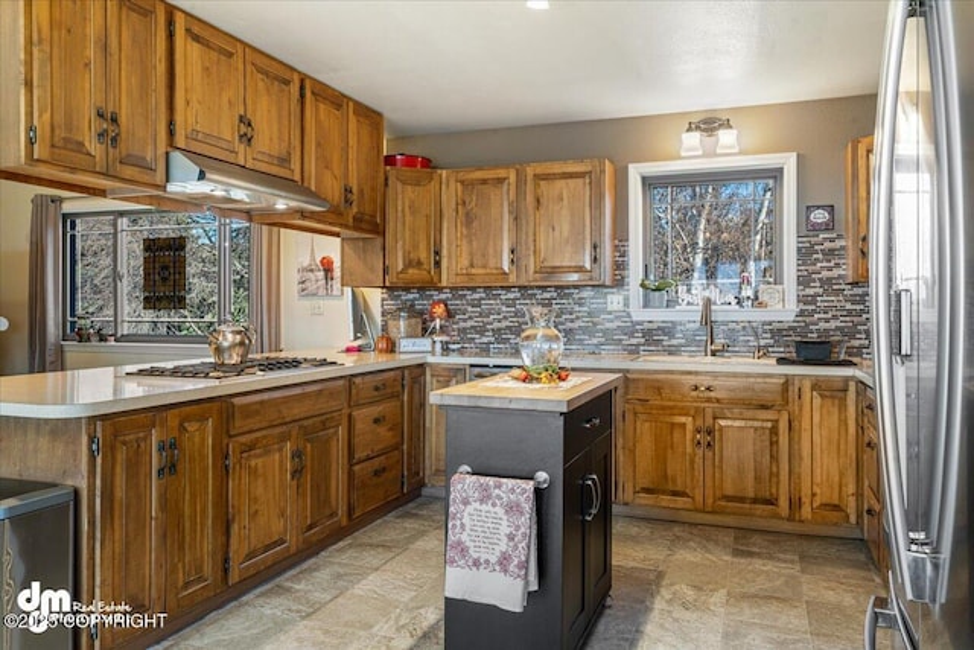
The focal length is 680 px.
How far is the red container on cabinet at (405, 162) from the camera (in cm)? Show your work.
Edge pixels: (384, 159), (432, 163)
Real size ≈ 32.9 cm
Size in pixels = √((432 - 384)² + (163 - 159)²) = 48 px
Distance from the camera = focal length · real size / size in pixels = 680 · 32.9 / 48 = 466.1 cm
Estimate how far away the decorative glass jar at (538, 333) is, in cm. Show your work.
Edge pixels: (541, 306), (541, 369)
Real size ≈ 23.3 cm
Size in pixels = 369 - 306 = 63 px
Distance from the camera = focal length · real size / size in pixels = 680 · 23.3 / 63 = 251.5 cm
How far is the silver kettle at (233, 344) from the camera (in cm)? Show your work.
Edge pixels: (208, 344), (252, 344)
Real size ≈ 20.2 cm
Size in pixels = 252 - 208 = 44 px
Distance from the camera = focal length · real size / size in pixels = 680 · 20.2 / 44 = 312.2 cm
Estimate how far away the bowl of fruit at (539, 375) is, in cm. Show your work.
Edge pixels: (509, 374), (570, 374)
Real size ≈ 22.3 cm
Size in pixels = 570 - 509 = 61 px
Distance from the camera = focal length · real size / size in pixels = 680 · 22.3 / 61 = 248.6 cm
